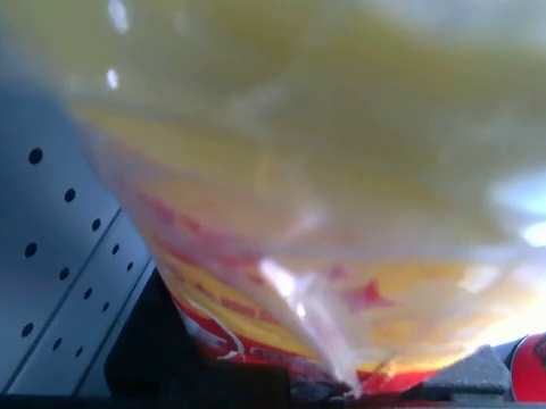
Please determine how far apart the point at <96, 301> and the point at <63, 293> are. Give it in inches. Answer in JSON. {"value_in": 1.1}
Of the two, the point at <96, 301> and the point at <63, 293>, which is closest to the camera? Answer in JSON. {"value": "point at <63, 293>"}
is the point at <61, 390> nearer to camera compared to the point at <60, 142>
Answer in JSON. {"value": false}
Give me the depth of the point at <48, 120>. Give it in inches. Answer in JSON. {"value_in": 4.7}
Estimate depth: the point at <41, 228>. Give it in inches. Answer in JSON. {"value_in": 5.3}
